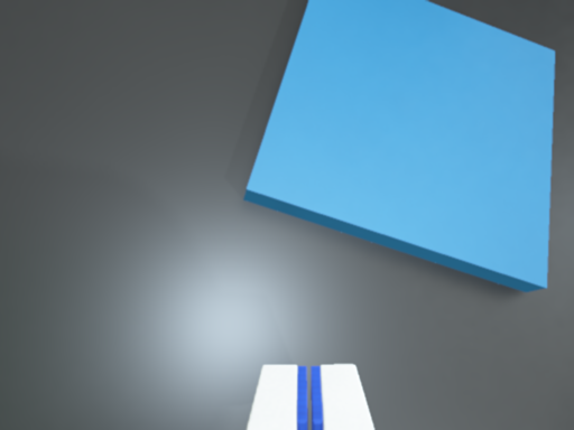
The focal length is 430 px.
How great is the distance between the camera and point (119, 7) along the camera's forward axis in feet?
0.481

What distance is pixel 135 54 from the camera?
14.2 cm

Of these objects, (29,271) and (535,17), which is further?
(535,17)

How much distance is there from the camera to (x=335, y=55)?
147 millimetres

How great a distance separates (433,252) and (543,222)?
4.2 centimetres

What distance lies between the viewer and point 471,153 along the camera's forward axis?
145mm

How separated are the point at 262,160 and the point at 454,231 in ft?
0.207

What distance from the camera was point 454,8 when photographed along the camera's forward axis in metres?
0.179

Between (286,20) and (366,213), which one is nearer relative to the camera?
(366,213)

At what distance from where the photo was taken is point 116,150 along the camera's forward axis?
5.11 inches

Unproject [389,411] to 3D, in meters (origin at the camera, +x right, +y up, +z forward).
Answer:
(0.029, -0.055, 0.121)

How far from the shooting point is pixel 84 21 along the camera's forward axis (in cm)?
14.2

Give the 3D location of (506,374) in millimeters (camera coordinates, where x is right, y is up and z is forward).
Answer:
(67, -49, 132)

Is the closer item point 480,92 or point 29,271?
point 29,271

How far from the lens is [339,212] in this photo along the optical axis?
12.8cm

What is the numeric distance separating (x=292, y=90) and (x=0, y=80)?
0.289 feet

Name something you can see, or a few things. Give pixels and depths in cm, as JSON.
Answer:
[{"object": "tile", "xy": [416, 137], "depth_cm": 14.3}]

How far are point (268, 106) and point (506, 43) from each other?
0.097 metres
